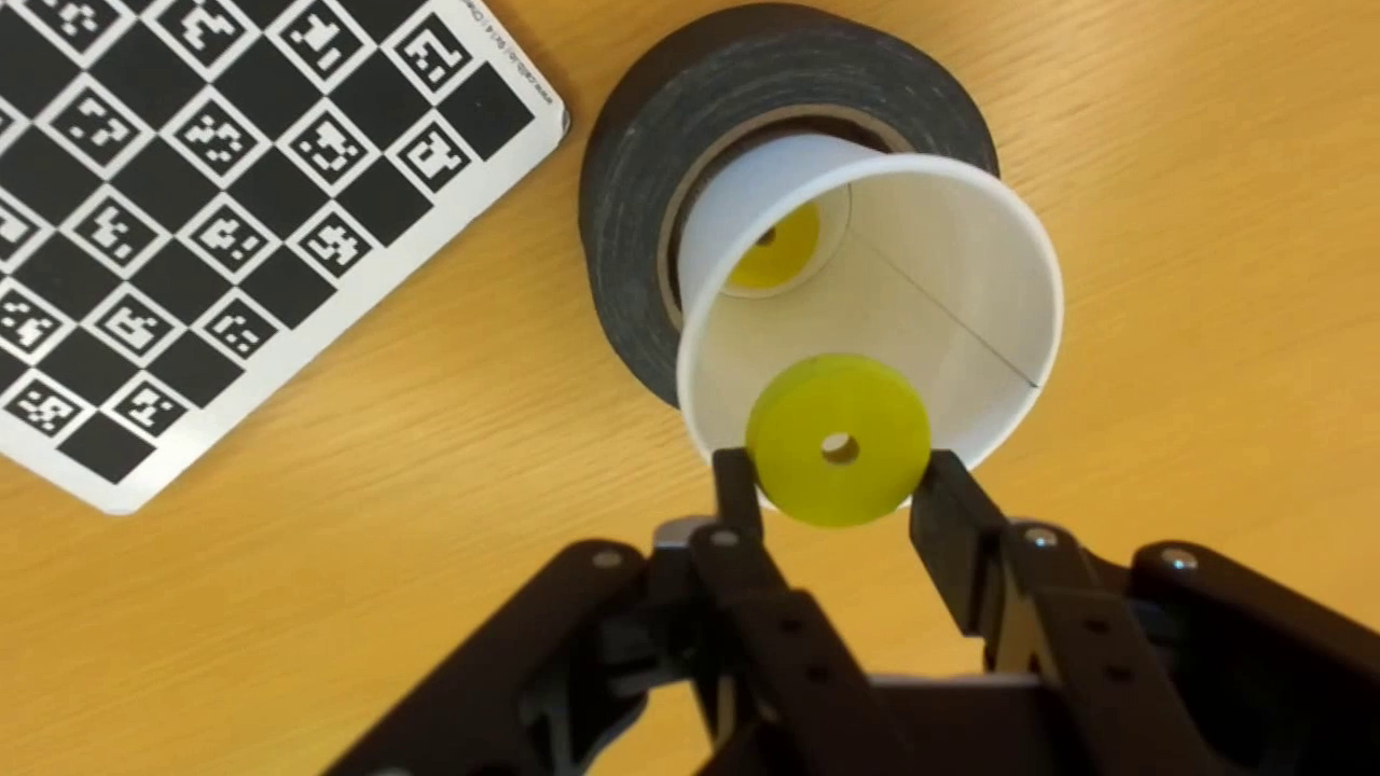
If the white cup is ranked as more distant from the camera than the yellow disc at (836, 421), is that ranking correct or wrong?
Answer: correct
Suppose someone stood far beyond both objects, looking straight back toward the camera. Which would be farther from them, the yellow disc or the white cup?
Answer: the yellow disc
